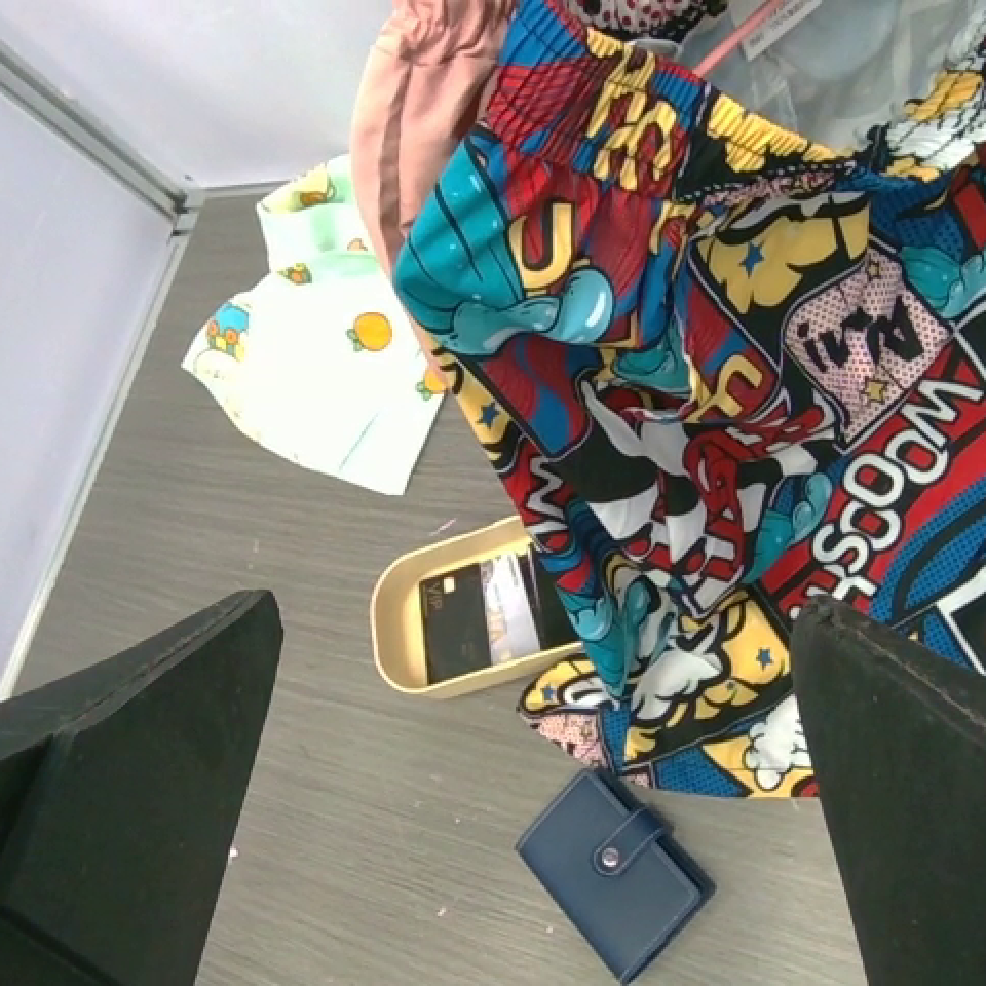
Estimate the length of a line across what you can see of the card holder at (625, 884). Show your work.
Real span ≈ 10.4 cm
Edge pixels: (557, 797), (671, 937)
Apparent span = √((671 − 557)² + (937 − 797)²) = 181 px
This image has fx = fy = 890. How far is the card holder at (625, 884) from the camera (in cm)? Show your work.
Depth = focal length × real span ÷ apparent span = 890 × 10.4 ÷ 181 = 51.1 cm
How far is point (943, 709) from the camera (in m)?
0.094
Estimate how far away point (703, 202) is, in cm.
30.7
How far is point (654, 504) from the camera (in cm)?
41.2
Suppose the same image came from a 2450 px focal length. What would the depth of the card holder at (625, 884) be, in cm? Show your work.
Depth = focal length × real span ÷ apparent span = 2450 × 10.4 ÷ 181 = 140.8 cm
